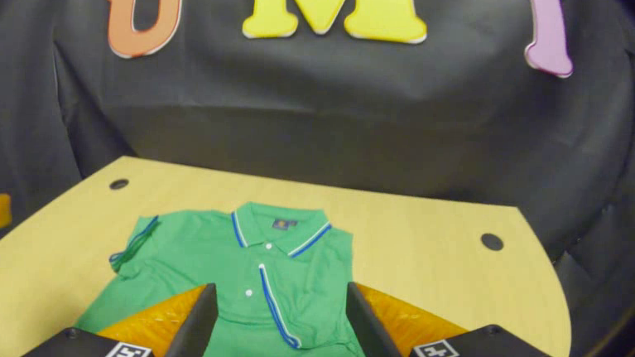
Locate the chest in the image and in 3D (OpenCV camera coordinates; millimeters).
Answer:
(277, 267), at (-55, 150, 368)

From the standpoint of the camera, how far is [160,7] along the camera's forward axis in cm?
41.2

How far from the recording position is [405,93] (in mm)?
462

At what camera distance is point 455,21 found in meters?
0.36

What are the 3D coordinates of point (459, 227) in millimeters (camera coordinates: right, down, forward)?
(295, 112, 482)

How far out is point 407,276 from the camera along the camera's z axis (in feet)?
1.21

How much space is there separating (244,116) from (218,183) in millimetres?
187

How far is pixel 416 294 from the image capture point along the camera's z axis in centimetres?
33.2

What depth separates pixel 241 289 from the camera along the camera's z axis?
0.32m

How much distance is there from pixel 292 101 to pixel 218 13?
0.28 m

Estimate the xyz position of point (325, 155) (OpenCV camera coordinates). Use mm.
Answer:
(19, -56, 571)

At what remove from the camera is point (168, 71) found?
499 millimetres

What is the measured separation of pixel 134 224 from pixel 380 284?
0.45 meters

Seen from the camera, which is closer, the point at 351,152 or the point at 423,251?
the point at 423,251

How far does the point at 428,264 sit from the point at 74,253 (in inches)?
24.25

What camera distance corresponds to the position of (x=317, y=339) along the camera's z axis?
0.25 m

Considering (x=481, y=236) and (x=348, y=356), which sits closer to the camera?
(x=348, y=356)

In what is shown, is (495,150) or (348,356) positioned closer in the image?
(348,356)
